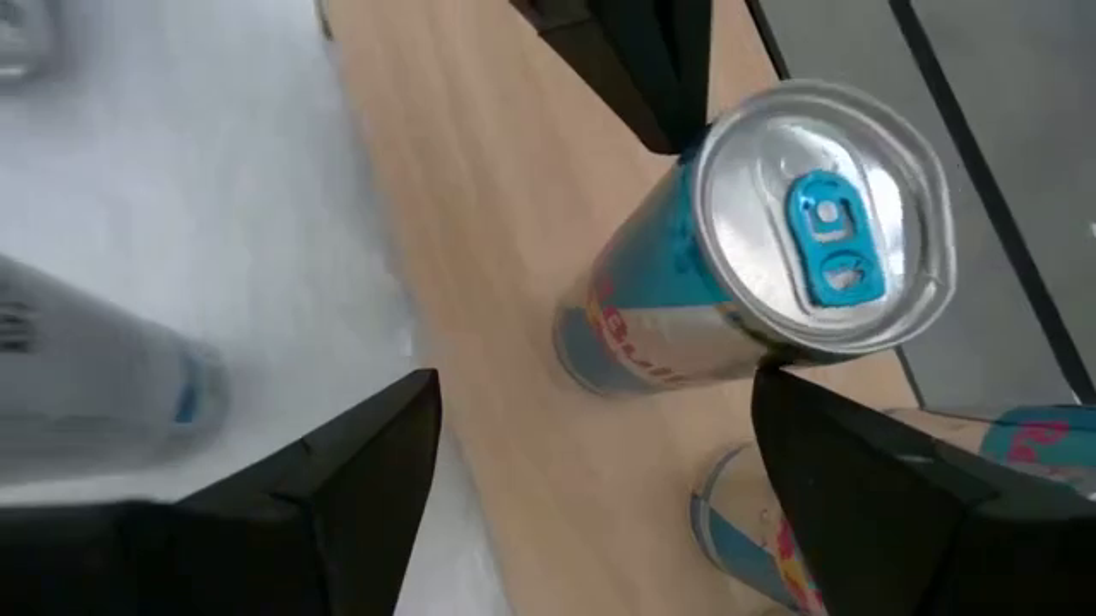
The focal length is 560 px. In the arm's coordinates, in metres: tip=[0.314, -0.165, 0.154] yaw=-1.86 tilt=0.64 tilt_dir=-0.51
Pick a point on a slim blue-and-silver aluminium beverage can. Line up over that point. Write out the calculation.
Slim blue-and-silver aluminium beverage can: pixel (778, 259)
Where the gripper would land: (524, 428)
Gap right in the image ≈ 0.029 m
Gap up in the image ≈ 0.024 m
Image right, in the arm's axes = (cos(yaw), sin(yaw)) = (cos(-1.86), sin(-1.86)) = (-0.285, -0.958)
Image up, in the arm's axes = (-sin(yaw), cos(yaw)) = (0.958, -0.285)
Move = gap right × image right + gap up × image up = 0.029 × (-0.285, -0.958) + 0.024 × (0.958, -0.285) = (0.015, -0.035) m
Target = tip + move = (0.314, -0.165) + (0.015, -0.035) = (0.329, -0.200) m
Distance to move = √(0.015² + (-0.035)²) = 0.038 m
Lined up before moving (within 0.02 m)? 0.038 ≥ 0.02, so no
